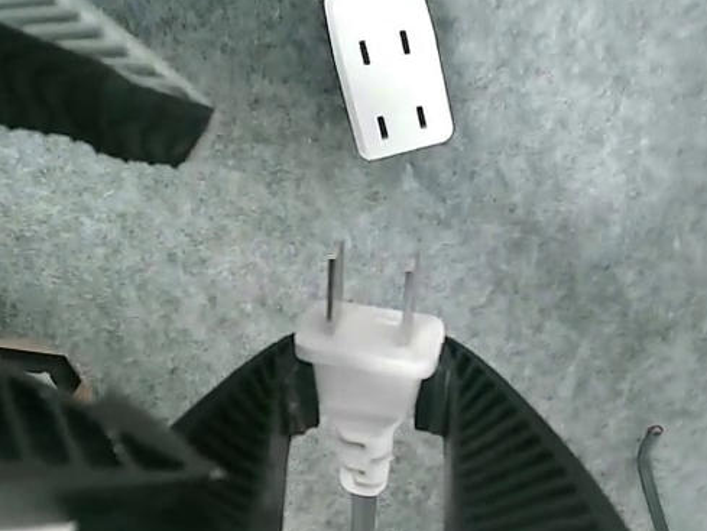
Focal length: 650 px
Which one is deeper in the image, pixel 75,19 or the white two-prong plug at pixel 366,339?
(1) pixel 75,19 (2) the white two-prong plug at pixel 366,339
2
distance the white outlet socket at pixel 391,65 and the white two-prong plug at pixel 366,339
(1) 4.9 cm (2) 39.6 cm (3) 9.8 cm (4) 19.7 cm
3
how far apart pixel 23,272 and pixel 75,19
(1) 15.8 cm (2) 30.3 cm (3) 57.9 cm (4) 8.3 cm
1
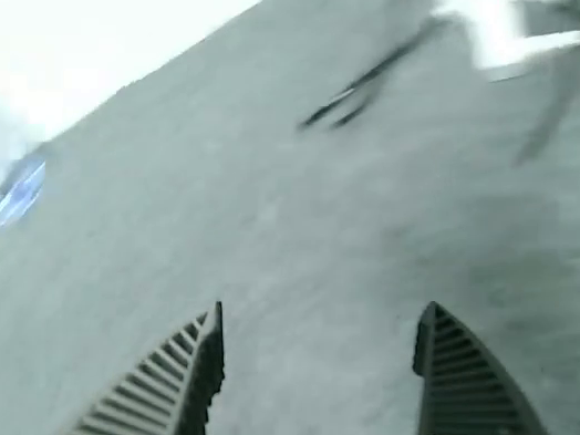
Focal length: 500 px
Which one is deeper in the image, pixel 333,151 or the blurred bottle at pixel 16,192?
(1) the blurred bottle at pixel 16,192 (2) pixel 333,151
1
distance the blurred bottle at pixel 16,192 and pixel 464,213
(1) 25.3 cm (2) 37.2 cm (3) 54.8 cm
2
how far apart pixel 333,151 and pixel 282,17
(1) 8.3 cm (2) 49.0 cm (3) 27.1 cm (4) 15.0 cm
4
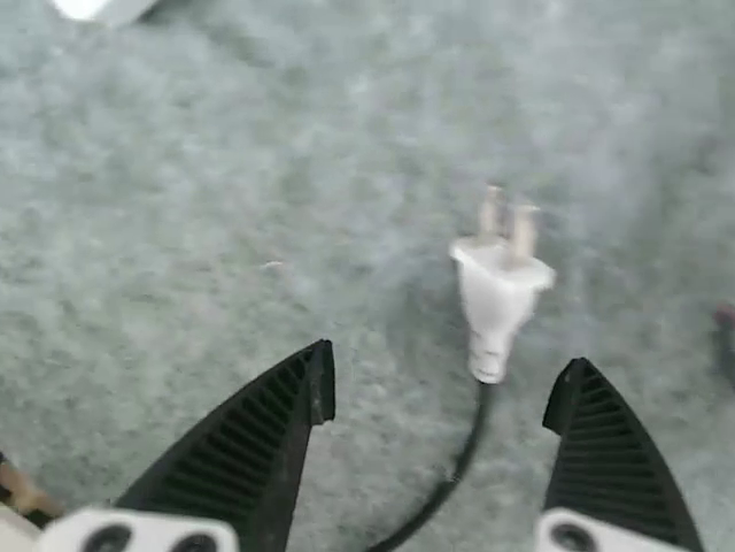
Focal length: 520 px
Which one is deeper in the image, pixel 148,527 or the plug at pixel 496,293?
(1) the plug at pixel 496,293 (2) pixel 148,527
1
distance the plug at pixel 496,293 and pixel 289,41
(1) 8.3 cm (2) 31.2 cm (3) 16.1 cm (4) 4.3 cm
1
how far apart pixel 370,107 and pixel 407,421
(1) 3.6 cm (2) 5.8 cm (3) 9.6 cm
3
